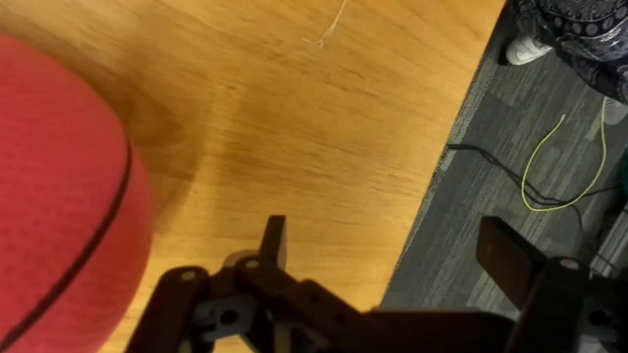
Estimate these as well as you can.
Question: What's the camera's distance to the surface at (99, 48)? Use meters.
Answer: 0.152 m

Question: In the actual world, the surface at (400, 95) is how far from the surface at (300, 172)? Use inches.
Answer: 3.0 in

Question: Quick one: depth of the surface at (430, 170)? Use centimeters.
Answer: 24.1 cm

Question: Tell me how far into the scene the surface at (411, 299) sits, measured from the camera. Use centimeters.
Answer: 166.4 cm

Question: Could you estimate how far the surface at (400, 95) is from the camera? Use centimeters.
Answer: 21.4 cm

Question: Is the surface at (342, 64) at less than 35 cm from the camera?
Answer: yep

